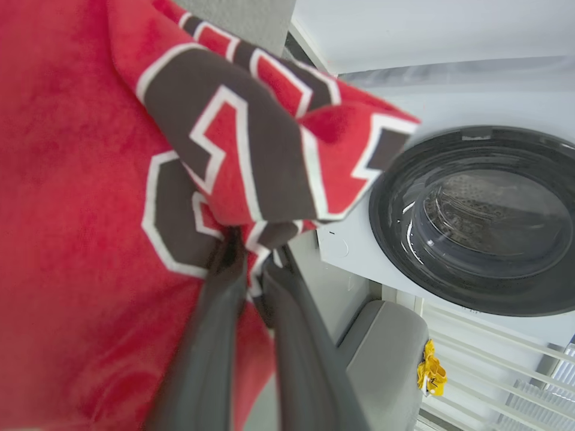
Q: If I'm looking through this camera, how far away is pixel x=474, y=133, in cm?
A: 57.5 cm
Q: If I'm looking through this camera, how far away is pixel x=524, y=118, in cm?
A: 55.9 cm
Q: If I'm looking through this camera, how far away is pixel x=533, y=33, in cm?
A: 54.2 cm
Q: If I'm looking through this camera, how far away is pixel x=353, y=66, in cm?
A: 76.1 cm
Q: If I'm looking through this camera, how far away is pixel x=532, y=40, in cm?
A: 55.3 cm
